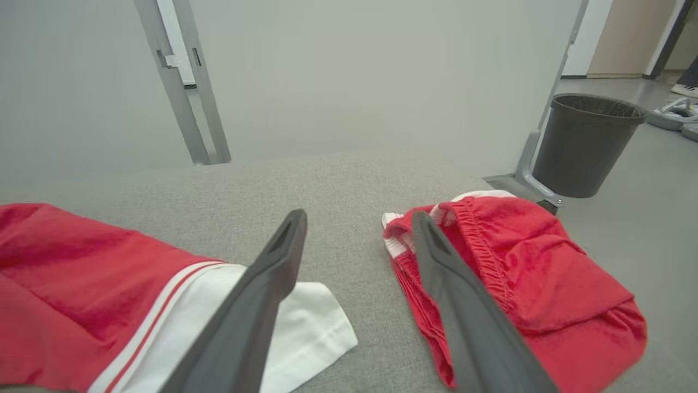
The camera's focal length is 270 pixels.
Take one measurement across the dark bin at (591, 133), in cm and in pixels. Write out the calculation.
Physical size ≈ 37.9 cm
Opposite edges: (574, 197), (602, 96)
Size in the image = sqrt((602 - 574)^2 + (197 - 96)^2) = 105 px
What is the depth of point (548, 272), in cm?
18.5
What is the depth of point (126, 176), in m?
0.37
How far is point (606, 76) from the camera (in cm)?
271.4
